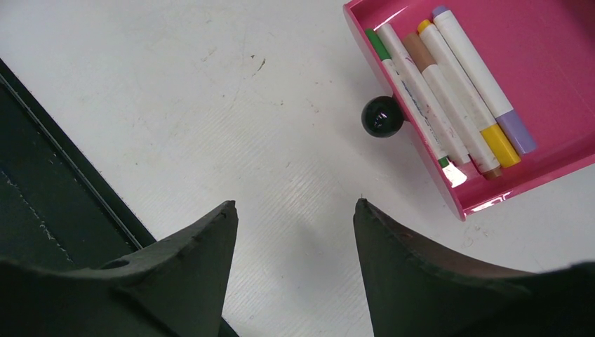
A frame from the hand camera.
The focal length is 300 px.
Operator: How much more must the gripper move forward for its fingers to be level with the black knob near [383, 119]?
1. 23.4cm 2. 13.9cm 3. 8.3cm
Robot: 3
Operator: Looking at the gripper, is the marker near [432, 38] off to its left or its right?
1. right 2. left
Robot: 1
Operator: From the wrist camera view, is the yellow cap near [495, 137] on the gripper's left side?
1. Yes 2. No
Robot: 2
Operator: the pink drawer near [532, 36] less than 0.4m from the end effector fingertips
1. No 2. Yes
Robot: 2
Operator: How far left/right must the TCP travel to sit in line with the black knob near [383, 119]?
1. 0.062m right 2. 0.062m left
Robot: 1
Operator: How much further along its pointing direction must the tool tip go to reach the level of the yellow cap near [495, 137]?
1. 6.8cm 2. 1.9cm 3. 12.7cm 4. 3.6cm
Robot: 1
